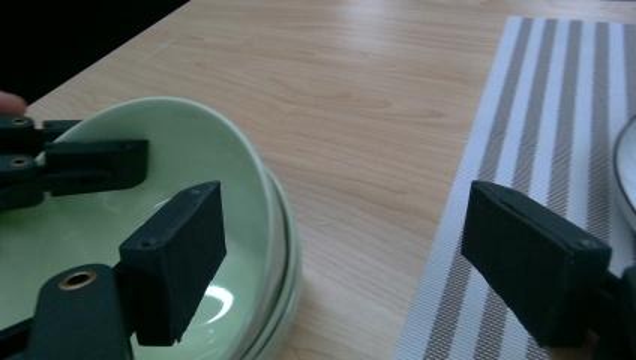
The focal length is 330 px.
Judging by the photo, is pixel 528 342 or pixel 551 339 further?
pixel 528 342

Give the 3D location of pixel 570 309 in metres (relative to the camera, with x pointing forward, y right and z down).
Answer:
(0.064, 0.050, 0.026)

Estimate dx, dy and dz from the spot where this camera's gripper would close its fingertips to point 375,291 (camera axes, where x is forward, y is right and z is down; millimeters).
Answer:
(86, 27, 62)

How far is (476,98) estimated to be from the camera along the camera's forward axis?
294mm

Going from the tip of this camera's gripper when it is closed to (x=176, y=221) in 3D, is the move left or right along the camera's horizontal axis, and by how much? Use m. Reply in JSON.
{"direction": "left", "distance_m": 0.040}

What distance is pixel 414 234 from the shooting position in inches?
8.61

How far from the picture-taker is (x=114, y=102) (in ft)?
1.252

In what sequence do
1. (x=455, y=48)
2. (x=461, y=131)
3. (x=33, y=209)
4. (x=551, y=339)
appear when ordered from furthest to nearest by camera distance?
(x=455, y=48) → (x=461, y=131) → (x=33, y=209) → (x=551, y=339)

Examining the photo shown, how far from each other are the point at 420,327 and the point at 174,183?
15.6 cm

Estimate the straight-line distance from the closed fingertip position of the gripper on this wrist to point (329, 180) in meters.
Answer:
0.147

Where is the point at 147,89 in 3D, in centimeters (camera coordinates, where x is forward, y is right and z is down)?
(39.1, -20.4, -10.9)

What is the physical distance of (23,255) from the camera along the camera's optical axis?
0.142 meters

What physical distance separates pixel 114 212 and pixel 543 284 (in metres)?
0.181

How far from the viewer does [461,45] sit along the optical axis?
0.352m

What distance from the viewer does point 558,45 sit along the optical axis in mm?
325

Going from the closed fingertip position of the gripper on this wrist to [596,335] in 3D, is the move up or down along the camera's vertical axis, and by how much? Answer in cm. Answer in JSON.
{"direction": "down", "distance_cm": 2.5}

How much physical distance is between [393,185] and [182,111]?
160 mm

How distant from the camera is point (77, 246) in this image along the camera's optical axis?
157 mm

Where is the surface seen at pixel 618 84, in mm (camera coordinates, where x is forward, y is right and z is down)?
(278, 258, -81)

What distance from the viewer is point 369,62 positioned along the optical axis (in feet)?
1.171

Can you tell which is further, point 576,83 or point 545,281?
point 576,83

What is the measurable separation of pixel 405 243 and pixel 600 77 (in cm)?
24.5

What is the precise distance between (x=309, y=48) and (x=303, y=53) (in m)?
0.011

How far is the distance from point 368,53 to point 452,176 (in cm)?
19.3

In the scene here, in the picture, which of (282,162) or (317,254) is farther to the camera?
(282,162)

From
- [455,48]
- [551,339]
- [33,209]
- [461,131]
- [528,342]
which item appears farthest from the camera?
[455,48]

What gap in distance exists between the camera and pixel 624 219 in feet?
0.665
